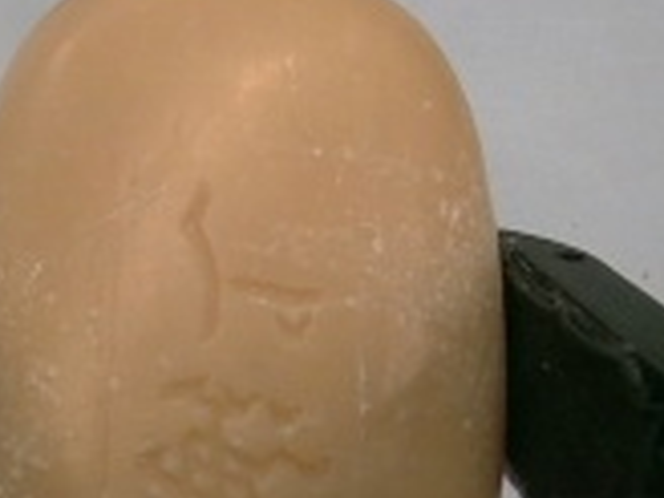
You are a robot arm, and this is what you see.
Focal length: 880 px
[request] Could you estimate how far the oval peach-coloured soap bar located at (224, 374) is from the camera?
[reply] 2.9 inches
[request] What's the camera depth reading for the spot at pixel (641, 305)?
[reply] 3.5 inches
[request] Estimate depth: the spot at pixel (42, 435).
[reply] 2.8 inches
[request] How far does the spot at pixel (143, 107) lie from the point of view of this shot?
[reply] 3.2 inches
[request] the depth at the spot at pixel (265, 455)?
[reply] 2.9 inches
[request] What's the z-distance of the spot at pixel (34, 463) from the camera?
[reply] 2.8 inches
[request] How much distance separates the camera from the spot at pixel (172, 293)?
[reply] 2.9 inches
